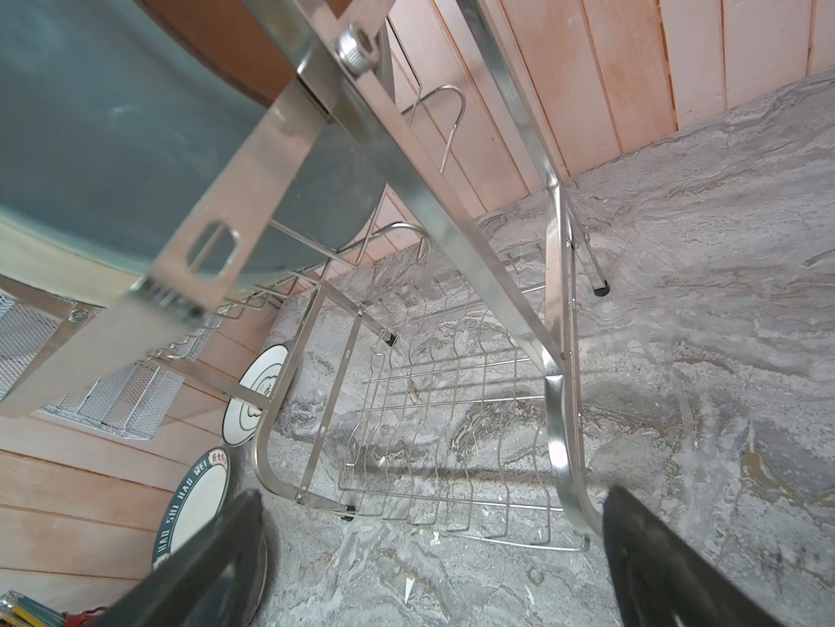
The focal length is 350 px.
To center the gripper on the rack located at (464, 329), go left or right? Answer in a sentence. Aligning the TCP with the rack located at (464, 329) requires a shift to the right.
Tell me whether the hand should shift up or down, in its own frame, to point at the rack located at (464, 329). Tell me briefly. Shift down.
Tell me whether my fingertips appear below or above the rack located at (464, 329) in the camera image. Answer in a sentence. The fingertips appear below the rack located at (464, 329) in the camera image.
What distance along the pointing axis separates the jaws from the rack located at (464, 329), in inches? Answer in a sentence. The fingertips would draw level with the rack located at (464, 329) after a forward move of 13.9 inches.
